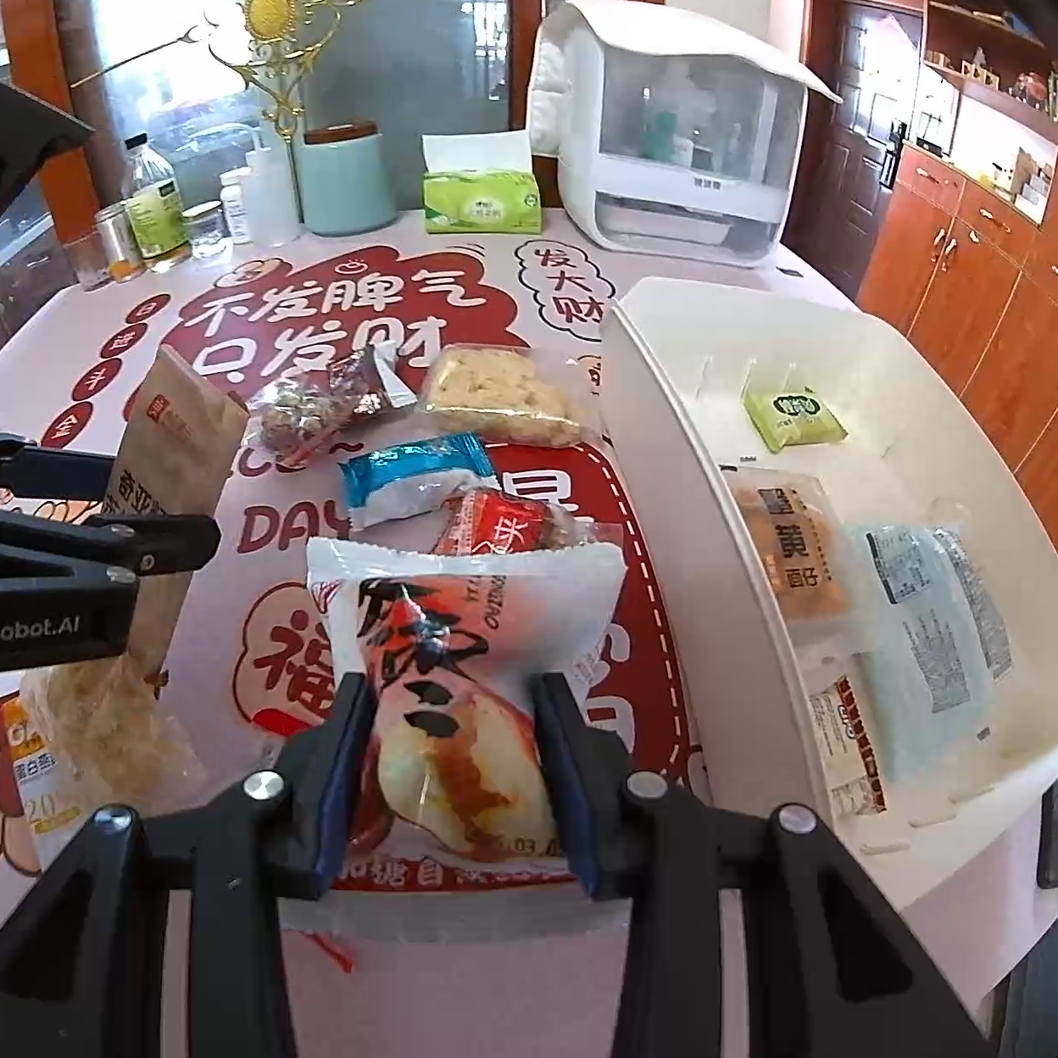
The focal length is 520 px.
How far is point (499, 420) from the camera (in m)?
0.283
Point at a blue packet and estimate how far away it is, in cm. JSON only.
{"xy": [410, 478], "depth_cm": 25.6}
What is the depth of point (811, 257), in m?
2.141
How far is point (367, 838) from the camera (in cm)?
8.6
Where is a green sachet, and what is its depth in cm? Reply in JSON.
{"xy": [792, 417], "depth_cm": 28.4}
